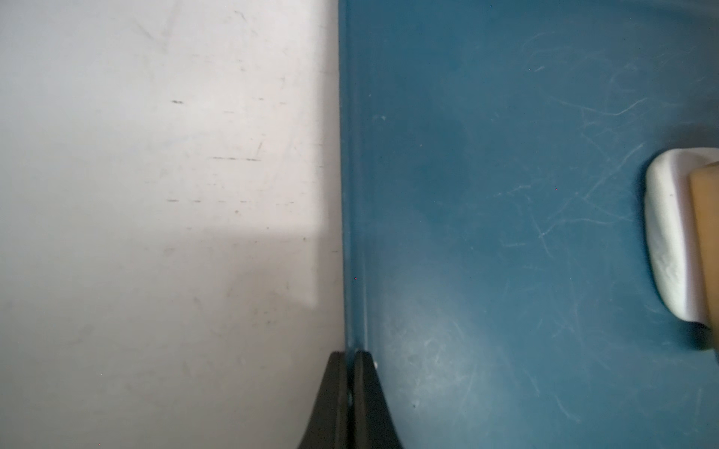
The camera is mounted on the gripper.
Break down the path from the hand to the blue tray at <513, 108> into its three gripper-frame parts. right: 7.0 cm, up: 7.9 cm, forward: 5.8 cm
